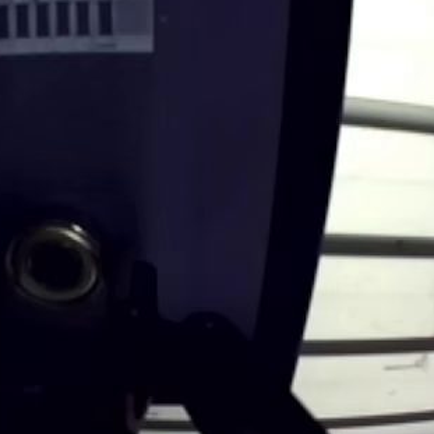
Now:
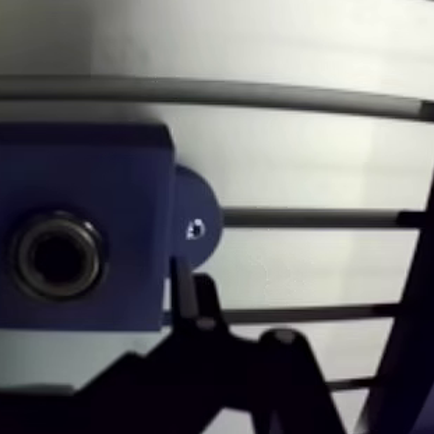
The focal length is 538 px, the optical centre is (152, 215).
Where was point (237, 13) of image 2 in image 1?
out of view
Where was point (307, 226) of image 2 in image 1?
out of view
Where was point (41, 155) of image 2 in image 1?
out of view
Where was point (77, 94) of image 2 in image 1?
out of view
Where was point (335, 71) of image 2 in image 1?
out of view
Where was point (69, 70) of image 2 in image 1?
out of view
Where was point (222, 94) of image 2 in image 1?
out of view
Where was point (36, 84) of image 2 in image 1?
out of view
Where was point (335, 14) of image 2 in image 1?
out of view
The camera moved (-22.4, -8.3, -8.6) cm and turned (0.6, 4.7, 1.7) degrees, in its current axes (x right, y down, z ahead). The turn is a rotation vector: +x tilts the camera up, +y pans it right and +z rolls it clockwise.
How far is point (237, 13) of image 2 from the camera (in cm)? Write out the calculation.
Same point in image 1: out of view, so can't triangulate
Estimated depth ≈ 17.5 cm
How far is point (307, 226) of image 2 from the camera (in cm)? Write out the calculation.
Same point in image 1: out of view, so can't triangulate
Estimated depth ≈ 21.8 cm
